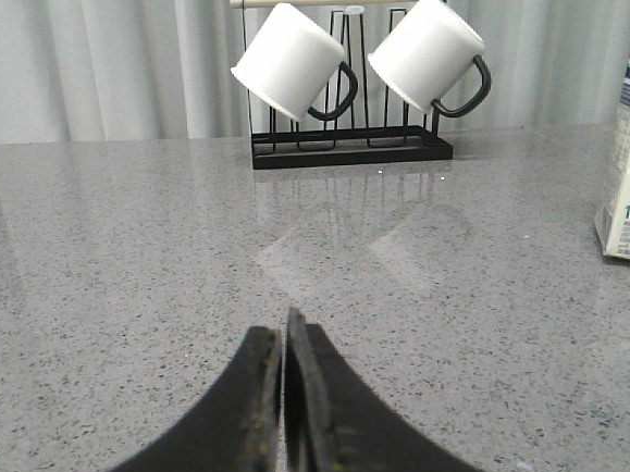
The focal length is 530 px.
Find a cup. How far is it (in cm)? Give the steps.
Pixel: (289, 60)
Edge pixels: (256, 36), (348, 106)
Size in pixels = √((348 − 256)² + (106 − 36)²) = 116 px
True size ≈ 12.2 cm
Distance from the camera = focal length × true size / size in pixels = 530 × 12.2 / 116 = 55.7 cm
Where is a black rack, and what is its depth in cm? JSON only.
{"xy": [338, 144], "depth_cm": 69.5}
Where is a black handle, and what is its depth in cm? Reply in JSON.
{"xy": [473, 102], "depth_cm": 54.5}
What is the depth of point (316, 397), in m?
0.09
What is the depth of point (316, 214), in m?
0.45
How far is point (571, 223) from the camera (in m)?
0.42
